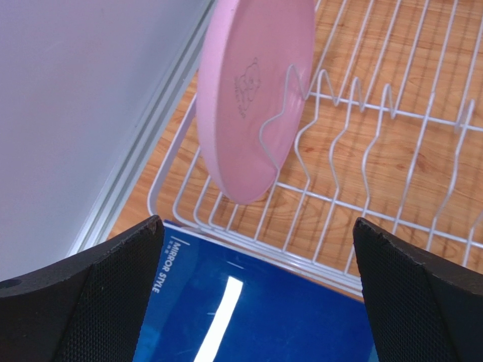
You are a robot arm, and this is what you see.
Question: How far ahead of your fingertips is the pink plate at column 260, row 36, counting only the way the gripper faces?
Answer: ~0.16 m.

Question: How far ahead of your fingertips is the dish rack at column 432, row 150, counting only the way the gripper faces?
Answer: ~0.16 m.

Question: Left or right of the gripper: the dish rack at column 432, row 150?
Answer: Right.

